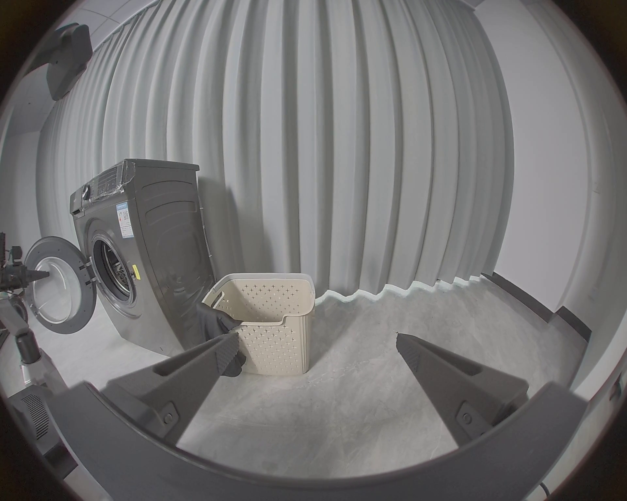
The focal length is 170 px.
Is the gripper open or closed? It is open.
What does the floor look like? The floor is a smooth, light grey surface with a faint marbled look.
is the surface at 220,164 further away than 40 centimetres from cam Yes
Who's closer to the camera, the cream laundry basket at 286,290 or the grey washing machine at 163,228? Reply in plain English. Between the grey washing machine at 163,228 and the cream laundry basket at 286,290, the nearer to the camera turns out to be the grey washing machine.
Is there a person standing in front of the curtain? No, nobody is standing in front of the curtain.
